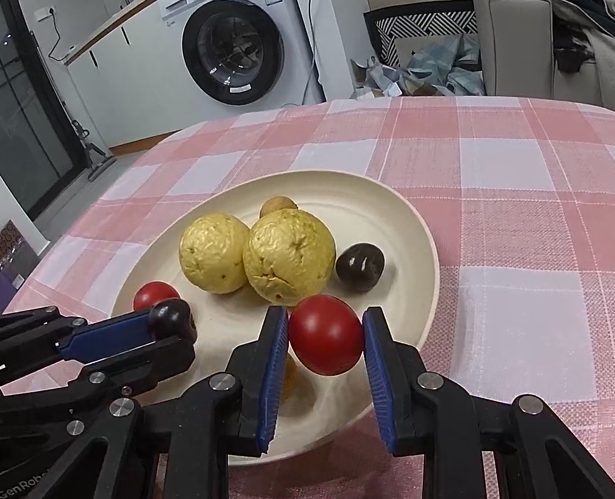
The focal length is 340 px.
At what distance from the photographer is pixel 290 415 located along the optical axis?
0.138m

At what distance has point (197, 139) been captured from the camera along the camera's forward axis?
1.448 ft

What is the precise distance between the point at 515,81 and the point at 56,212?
2.529 m

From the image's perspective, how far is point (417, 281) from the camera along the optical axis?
0.512 feet

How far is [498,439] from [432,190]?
0.188 metres

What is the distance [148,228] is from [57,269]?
143 mm

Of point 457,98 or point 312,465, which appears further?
point 457,98

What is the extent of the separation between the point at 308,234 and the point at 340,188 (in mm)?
75

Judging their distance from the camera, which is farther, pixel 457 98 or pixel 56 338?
pixel 457 98

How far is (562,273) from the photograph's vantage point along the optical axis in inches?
5.67

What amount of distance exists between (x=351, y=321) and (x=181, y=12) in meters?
1.485

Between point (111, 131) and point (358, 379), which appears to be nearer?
point (358, 379)

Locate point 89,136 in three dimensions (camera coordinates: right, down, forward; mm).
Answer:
(-1563, -784, 1922)

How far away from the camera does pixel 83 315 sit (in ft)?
0.786

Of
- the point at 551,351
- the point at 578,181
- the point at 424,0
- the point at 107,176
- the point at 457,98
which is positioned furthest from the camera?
the point at 107,176

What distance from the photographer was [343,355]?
112mm

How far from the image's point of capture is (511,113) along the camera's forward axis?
270 millimetres

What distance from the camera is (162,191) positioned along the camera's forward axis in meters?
0.352

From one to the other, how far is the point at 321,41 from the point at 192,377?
1230 mm

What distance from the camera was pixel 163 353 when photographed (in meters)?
0.134

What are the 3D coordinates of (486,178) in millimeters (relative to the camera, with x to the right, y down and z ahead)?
(129, -51, 215)

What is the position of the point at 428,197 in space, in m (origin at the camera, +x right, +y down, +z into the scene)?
(0.083, -0.035, 0.218)

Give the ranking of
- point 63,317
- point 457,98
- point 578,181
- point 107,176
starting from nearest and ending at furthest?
1. point 63,317
2. point 578,181
3. point 457,98
4. point 107,176
